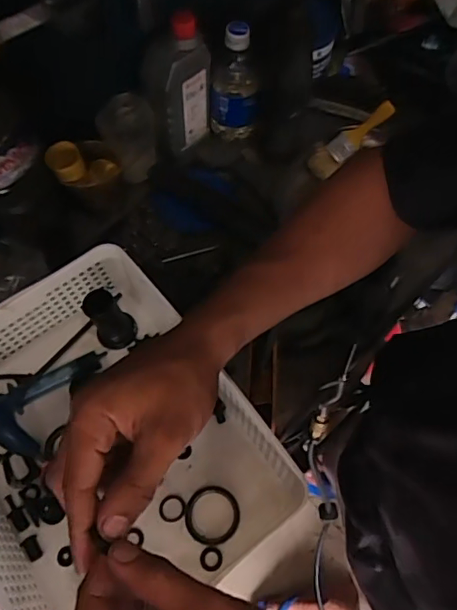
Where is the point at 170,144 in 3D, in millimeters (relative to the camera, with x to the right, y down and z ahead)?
(-77, -216, 685)

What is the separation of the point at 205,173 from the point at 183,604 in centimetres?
55.4

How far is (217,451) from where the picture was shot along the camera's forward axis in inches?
20.22

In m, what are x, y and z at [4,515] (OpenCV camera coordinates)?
(-0.211, 0.197, 0.493)

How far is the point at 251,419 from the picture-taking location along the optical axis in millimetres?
457

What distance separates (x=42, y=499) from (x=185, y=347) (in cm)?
28.2

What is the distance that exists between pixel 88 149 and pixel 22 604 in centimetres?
46.4

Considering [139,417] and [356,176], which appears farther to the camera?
[356,176]

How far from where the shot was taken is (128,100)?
64.7cm

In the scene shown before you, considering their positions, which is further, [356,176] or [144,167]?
[144,167]

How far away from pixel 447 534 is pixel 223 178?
0.513 meters

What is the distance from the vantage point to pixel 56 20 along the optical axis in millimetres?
492

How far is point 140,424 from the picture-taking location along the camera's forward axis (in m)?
0.301

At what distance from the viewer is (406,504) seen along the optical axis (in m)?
0.388

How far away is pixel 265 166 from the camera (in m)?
0.715

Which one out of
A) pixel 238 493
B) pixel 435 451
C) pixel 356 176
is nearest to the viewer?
pixel 435 451

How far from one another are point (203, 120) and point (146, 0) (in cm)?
18.1

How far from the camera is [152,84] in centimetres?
60.8

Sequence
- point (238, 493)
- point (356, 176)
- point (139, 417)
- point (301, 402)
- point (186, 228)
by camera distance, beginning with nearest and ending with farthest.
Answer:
point (139, 417) → point (356, 176) → point (238, 493) → point (301, 402) → point (186, 228)

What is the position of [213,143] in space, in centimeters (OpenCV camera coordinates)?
(-2.1, -23.2, 73.2)

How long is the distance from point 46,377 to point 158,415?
29.2 cm

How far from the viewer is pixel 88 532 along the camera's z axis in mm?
290

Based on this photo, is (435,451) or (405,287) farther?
(405,287)
